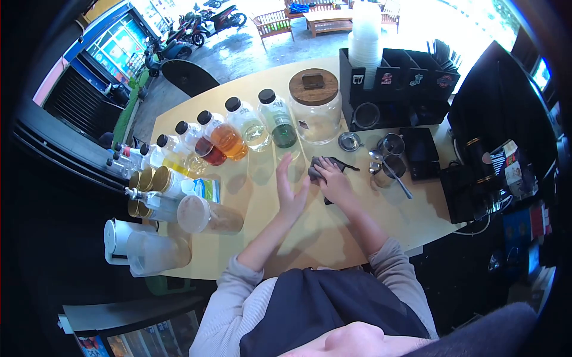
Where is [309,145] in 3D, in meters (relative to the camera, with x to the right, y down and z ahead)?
(0.066, -0.125, 0.585)

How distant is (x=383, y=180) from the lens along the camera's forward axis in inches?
19.25

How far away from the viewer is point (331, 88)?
39.3 cm

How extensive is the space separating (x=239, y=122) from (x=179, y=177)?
267 mm

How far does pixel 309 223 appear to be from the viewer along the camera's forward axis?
52.8cm

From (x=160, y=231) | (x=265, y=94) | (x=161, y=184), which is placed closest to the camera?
(x=265, y=94)

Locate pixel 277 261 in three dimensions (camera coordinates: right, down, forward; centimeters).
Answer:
(-3.7, 23.5, 51.9)

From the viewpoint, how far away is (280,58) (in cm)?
256.6

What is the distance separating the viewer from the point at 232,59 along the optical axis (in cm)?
287.1

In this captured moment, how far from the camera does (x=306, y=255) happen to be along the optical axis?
0.498 meters

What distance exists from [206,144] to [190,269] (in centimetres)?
46.1

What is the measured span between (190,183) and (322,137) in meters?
0.461

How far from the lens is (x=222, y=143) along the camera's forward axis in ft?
1.837

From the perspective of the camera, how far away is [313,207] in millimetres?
537

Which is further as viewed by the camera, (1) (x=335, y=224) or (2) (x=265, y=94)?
(1) (x=335, y=224)

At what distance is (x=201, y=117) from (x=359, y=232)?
51.7cm

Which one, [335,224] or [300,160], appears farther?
[300,160]

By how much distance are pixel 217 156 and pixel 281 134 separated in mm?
242

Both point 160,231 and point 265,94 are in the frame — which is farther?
point 160,231

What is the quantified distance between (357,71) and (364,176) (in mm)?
312

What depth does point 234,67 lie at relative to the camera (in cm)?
276.8

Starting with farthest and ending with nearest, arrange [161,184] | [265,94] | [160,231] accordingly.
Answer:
1. [160,231]
2. [161,184]
3. [265,94]

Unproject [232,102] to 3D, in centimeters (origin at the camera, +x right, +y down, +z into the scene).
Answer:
(-14.4, -20.6, 41.4)
